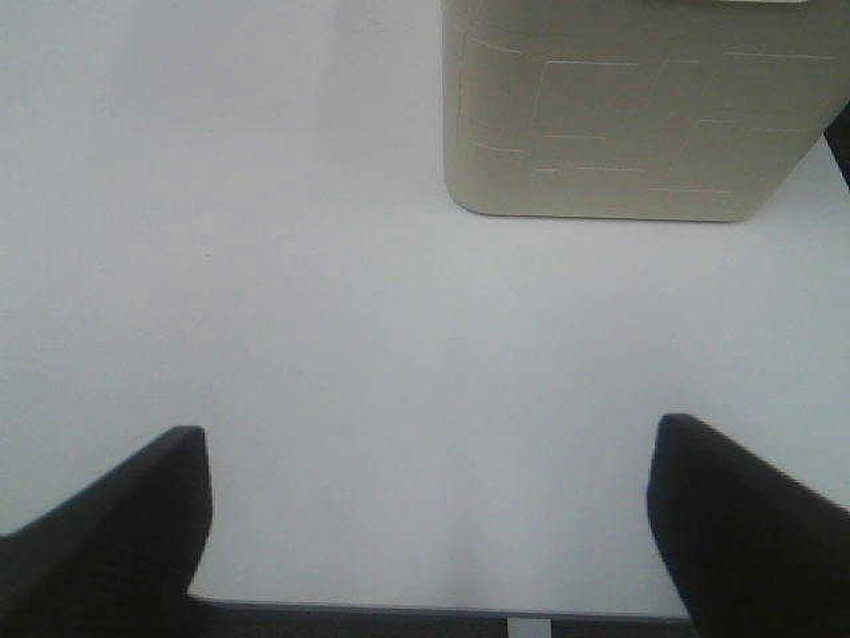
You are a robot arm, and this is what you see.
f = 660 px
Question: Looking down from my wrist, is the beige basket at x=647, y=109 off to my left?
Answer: No

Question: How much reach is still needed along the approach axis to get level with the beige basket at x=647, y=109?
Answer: 249 mm

